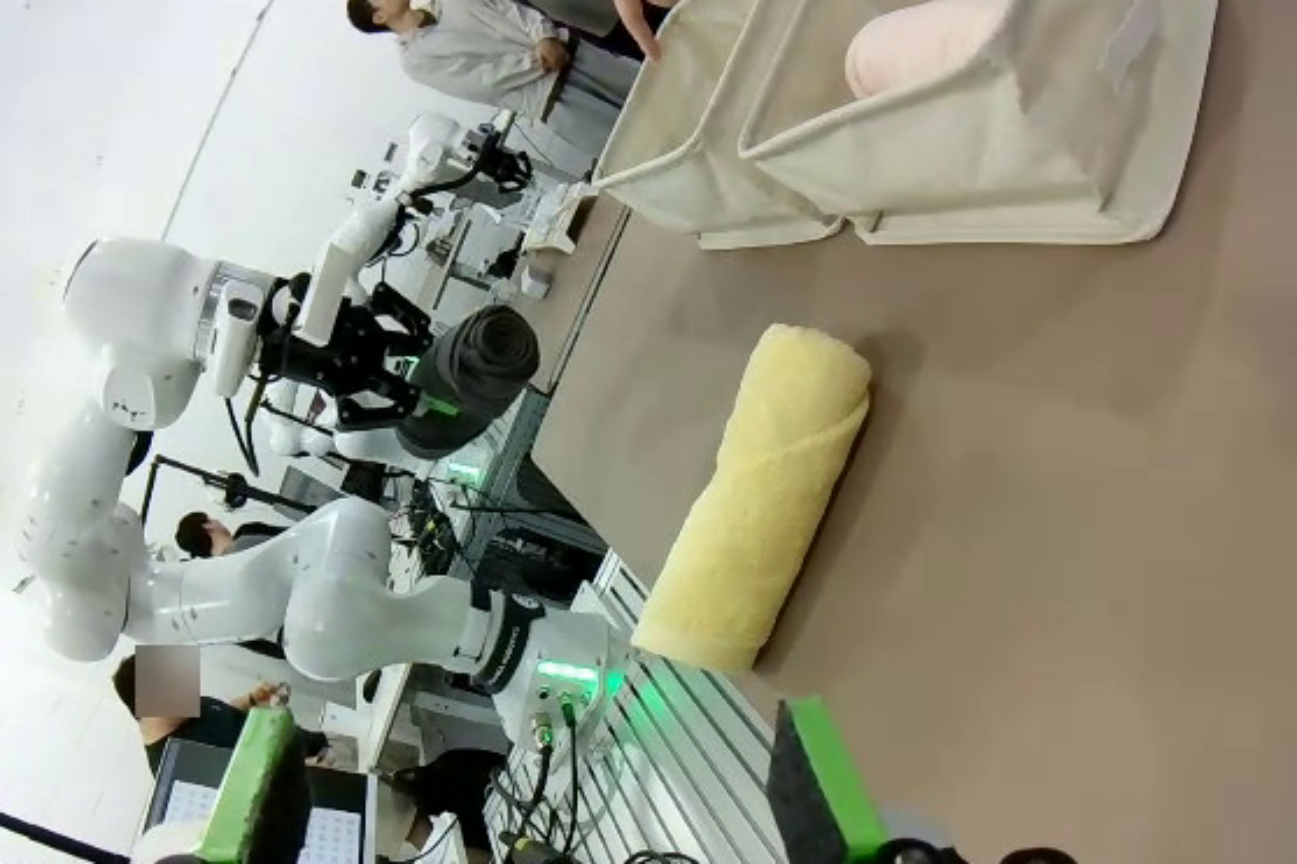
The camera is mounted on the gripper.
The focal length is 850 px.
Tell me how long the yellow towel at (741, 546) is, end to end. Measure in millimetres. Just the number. 212
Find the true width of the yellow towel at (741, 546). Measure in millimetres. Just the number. 69
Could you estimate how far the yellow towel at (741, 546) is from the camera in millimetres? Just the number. 489
